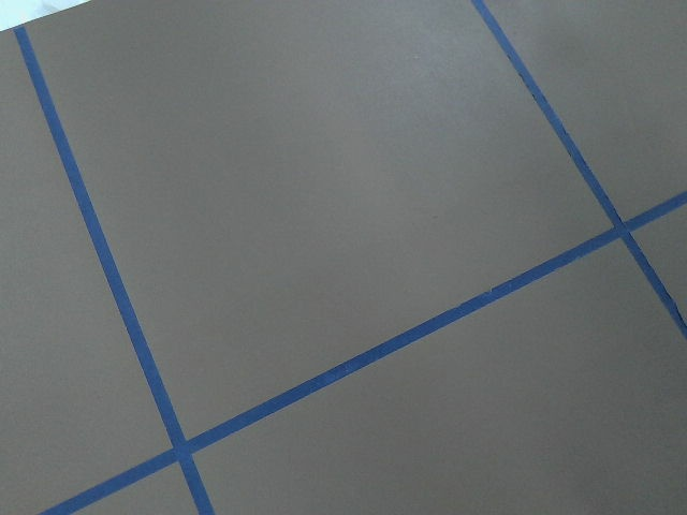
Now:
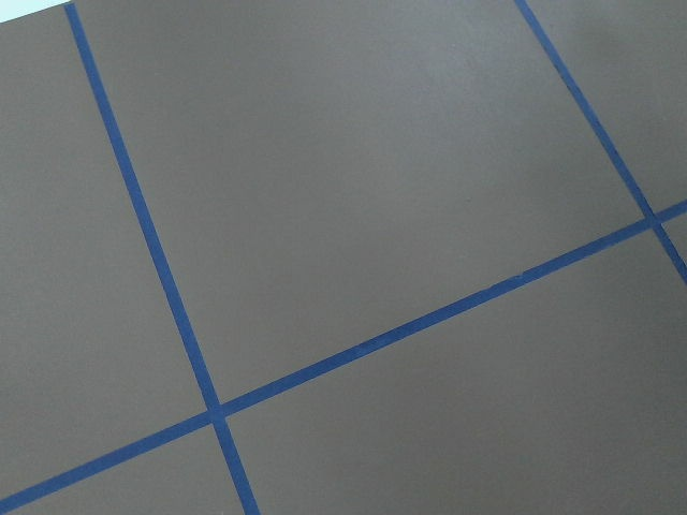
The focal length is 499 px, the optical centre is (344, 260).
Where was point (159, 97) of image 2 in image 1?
[112, 120]
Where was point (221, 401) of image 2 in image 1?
[187, 437]
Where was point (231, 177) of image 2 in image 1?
[190, 202]
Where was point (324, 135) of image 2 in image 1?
[286, 154]
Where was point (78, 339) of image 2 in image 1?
[35, 379]
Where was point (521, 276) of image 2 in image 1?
[491, 292]
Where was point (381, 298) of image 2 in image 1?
[350, 322]
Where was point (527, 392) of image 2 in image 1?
[501, 411]
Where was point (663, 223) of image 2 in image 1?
[632, 232]
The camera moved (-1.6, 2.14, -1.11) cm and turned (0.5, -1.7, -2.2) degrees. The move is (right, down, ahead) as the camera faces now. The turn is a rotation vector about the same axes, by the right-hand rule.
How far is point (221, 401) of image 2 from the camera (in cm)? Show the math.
In image 1: (187, 437)
Lens distortion: small
Corrected for the turn = (187, 437) rotated by (-0.5, 1.7, 2.2) degrees = (196, 434)
Parallax in y = 434 - 401 = 33 px
Pixels from centre = 434 - 260 = 174 px
Depth = (focal length × move down - pixels from centre × move ahead) / parallax = (499 × 2.14 - 174 × (-1.11)) / 33 = (1067.86 - (-193.14)) / 33 = 1261 / 33 = 38.2 cm
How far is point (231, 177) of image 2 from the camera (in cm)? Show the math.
In image 1: (190, 202)
Lens distortion: small
Corrected for the turn = (190, 202) rotated by (-0.5, 1.7, 2.2) degrees = (208, 201)
Parallax in y = 201 - 177 = 24 px
Pixels from centre = 201 - 260 = -59 px
Depth = (focal length × move down - pixels from centre × move ahead) / parallax = (499 × 2.14 - (-59) × (-1.11)) / 24 = (1067.86 - 65.49) / 24 = 1002.37 / 24 = 41.8 cm
